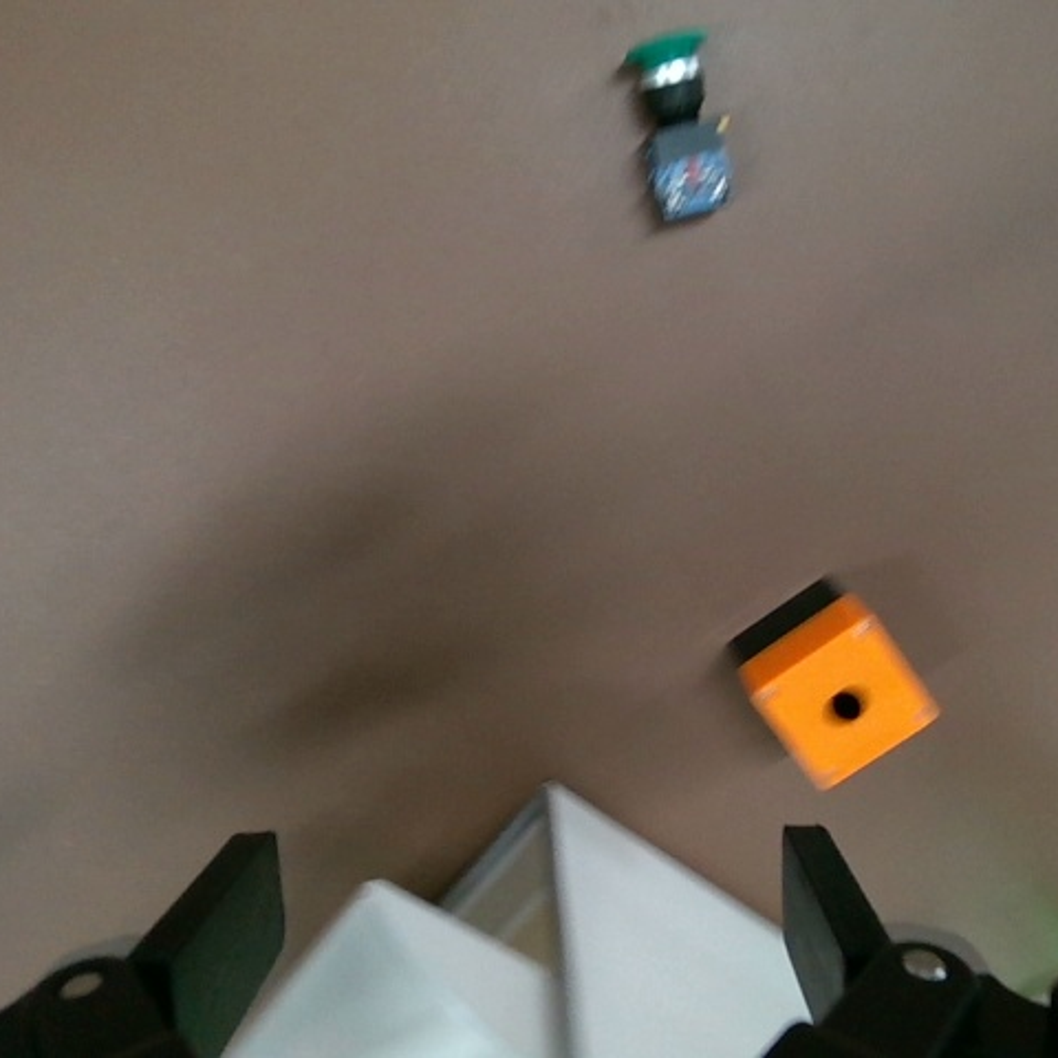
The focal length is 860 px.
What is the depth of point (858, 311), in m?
0.454
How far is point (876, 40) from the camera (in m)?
0.413
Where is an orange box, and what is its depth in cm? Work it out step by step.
Location: (827, 677)
Opposite edges: (779, 609), (879, 754)
Size in pixels = √((879 - 779)² + (754 - 609)²) = 176 px
Physical size ≈ 9.7 cm
Distance = focal length · physical size / size in pixels = 860 · 9.7 / 176 = 47.4 cm
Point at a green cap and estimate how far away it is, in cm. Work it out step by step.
Location: (655, 54)
Opposite edges: (626, 61), (706, 36)
Size in pixels = √((706 - 626)² + (61 - 36)²) = 84 px
Physical size ≈ 3.8 cm
Distance = focal length · physical size / size in pixels = 860 · 3.8 / 84 = 38.9 cm
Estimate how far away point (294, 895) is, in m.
0.548
